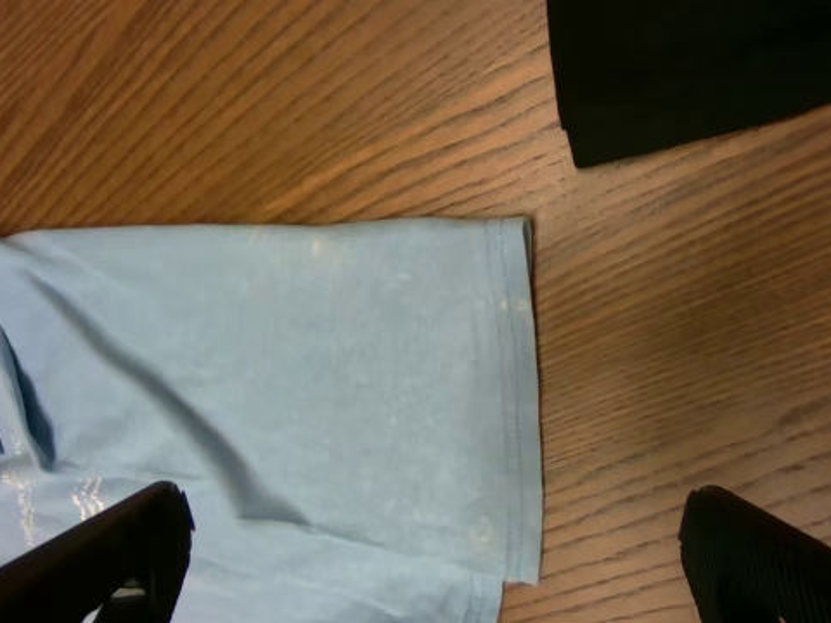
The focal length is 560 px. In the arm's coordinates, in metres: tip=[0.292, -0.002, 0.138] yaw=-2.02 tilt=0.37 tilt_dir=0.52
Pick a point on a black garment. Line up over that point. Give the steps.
Black garment: pixel (679, 70)
Where the gripper would land: (546, 320)
Gap right in the image ~ 0.042 m
Gap up in the image ~ 0.095 m
Image right, in the arm's axes = (cos(yaw), sin(yaw)) = (cos(-2.02), sin(-2.02)) = (-0.434, -0.901)
Image up, in the arm's axes = (-sin(yaw), cos(yaw)) = (0.901, -0.434)
Move = gap right * image right + gap up * image up = 0.042 * (-0.434, -0.901) + 0.095 * (0.901, -0.434) = (0.067, -0.079) m
Target = tip + move = (0.292, -0.002) + (0.067, -0.079) = (0.359, -0.081) m
Distance to move = sqrt(0.067**2 + (-0.079)**2) = 0.104 m
Lined up before moving (within 0.02 m)? 0.104 >= 0.02, so no
